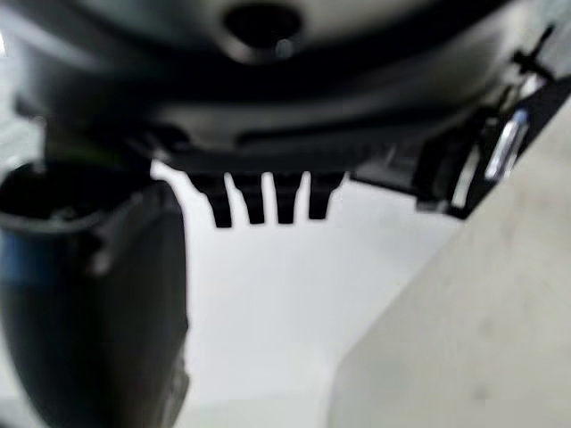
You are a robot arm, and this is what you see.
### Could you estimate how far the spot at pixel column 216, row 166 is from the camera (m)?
0.073 m.

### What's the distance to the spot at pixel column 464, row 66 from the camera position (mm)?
Maybe 61 mm.

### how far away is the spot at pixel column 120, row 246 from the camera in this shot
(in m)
0.062 m from the camera.

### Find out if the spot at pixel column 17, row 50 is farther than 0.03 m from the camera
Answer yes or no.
Yes

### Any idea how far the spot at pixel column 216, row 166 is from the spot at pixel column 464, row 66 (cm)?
My estimate is 6.4 cm.

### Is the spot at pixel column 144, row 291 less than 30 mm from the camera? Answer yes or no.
No

